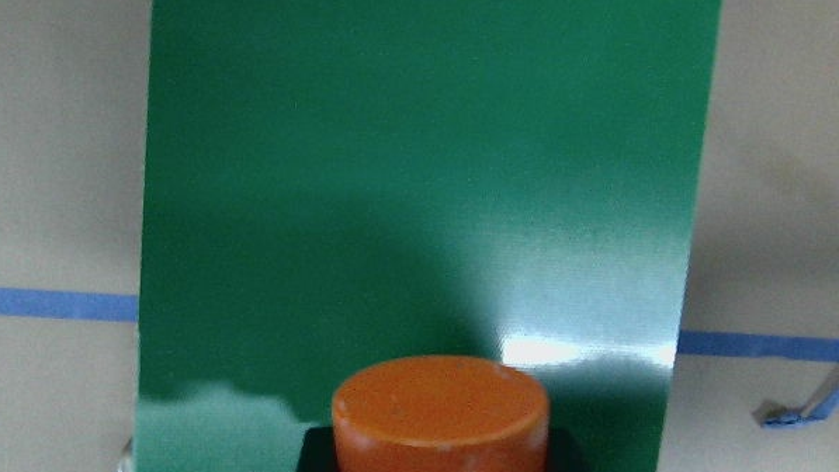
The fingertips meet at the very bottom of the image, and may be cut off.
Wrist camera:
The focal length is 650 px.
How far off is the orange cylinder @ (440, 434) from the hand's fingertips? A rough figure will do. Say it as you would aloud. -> Four centimetres
